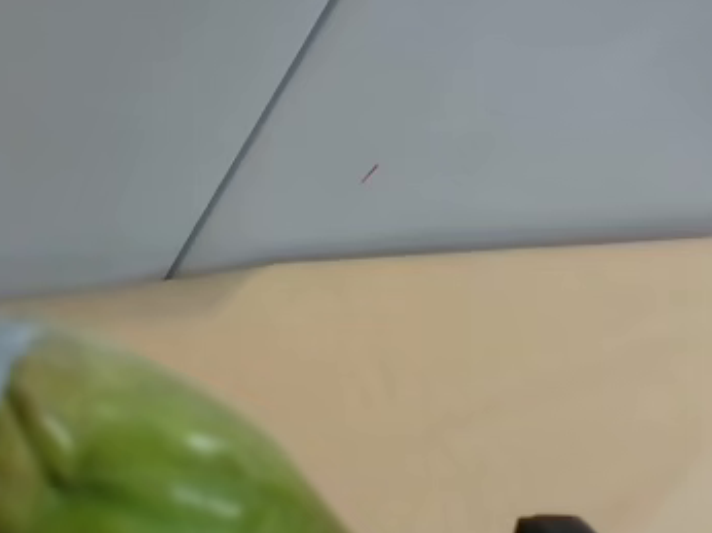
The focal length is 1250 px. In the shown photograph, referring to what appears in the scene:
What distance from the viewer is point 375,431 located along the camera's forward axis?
53.0 cm

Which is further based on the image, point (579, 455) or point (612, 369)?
point (612, 369)

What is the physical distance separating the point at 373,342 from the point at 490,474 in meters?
0.078

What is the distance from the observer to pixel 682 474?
61.3 cm

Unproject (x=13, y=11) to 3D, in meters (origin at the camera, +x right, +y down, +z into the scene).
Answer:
(-0.102, -0.076, 0.372)

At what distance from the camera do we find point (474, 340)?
0.599m

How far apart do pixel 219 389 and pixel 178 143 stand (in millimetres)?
104

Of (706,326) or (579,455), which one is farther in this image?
(706,326)

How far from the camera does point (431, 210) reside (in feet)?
1.968

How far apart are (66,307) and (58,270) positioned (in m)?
0.015

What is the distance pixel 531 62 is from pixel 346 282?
12.9cm

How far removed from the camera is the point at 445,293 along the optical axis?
611 millimetres

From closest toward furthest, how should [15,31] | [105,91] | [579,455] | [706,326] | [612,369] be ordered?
1. [15,31]
2. [105,91]
3. [579,455]
4. [612,369]
5. [706,326]

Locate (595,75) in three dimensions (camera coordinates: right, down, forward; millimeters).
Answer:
(105, -84, 566)

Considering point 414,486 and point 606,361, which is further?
point 606,361

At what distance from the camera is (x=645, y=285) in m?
0.701

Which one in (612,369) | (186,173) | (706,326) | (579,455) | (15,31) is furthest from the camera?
(706,326)

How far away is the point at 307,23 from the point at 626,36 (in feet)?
0.563

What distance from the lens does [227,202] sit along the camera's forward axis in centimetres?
51.1

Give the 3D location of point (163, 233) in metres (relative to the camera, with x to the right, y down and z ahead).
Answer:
(-0.078, -0.013, 0.506)

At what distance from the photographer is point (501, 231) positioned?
65.5 cm

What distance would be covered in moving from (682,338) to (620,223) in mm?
75

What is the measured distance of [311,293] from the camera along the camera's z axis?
0.564m
